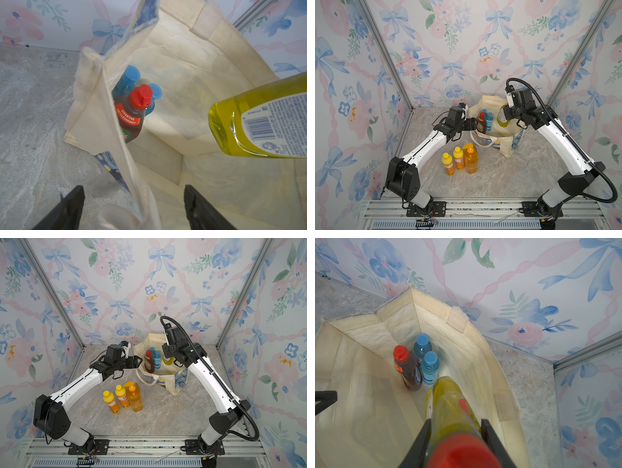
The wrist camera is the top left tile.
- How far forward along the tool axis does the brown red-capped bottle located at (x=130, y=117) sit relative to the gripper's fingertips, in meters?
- 0.110 meters ahead.
